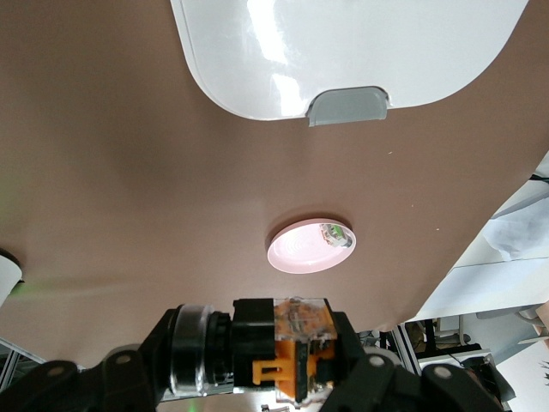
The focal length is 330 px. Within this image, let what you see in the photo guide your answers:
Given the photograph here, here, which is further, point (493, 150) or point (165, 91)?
point (493, 150)

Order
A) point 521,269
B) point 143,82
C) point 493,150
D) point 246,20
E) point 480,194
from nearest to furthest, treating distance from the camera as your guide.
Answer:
point 246,20, point 143,82, point 493,150, point 480,194, point 521,269

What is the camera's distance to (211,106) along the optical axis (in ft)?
1.364

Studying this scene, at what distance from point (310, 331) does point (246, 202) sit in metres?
0.452

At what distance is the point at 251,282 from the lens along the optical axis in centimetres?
79.3

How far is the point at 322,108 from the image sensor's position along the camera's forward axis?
0.259 metres

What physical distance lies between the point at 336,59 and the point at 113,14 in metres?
0.237

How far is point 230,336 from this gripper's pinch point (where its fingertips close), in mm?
40

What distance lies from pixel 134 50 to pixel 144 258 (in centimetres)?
41.8

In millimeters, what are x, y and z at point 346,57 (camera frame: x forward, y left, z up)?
(232, -49, 107)

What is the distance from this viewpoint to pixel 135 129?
0.426 meters

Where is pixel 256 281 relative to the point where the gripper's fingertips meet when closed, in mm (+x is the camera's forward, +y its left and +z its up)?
(624, 40, -106)

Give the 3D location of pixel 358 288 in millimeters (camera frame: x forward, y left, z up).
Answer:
(906, -223, -215)

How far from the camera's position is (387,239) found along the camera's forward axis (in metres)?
0.728

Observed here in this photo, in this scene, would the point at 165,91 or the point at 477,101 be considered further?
the point at 477,101

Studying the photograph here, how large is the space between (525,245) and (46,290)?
112.0 cm

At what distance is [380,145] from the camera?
509 mm

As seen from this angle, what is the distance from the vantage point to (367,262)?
2.603ft

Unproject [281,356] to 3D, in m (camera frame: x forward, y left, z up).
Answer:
(0.122, -0.002, -0.054)

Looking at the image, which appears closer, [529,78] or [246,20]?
[246,20]

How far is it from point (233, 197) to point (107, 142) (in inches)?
8.04

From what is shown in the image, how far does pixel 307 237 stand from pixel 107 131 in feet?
1.302

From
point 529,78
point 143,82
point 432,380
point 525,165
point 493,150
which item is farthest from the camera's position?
point 525,165

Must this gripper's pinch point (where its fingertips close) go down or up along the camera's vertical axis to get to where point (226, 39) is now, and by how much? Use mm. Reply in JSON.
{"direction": "up", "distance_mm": 172}

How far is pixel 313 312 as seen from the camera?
0.458ft

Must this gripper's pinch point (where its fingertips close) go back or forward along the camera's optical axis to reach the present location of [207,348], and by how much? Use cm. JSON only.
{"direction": "back", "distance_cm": 3.9}

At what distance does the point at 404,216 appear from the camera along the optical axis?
0.666m
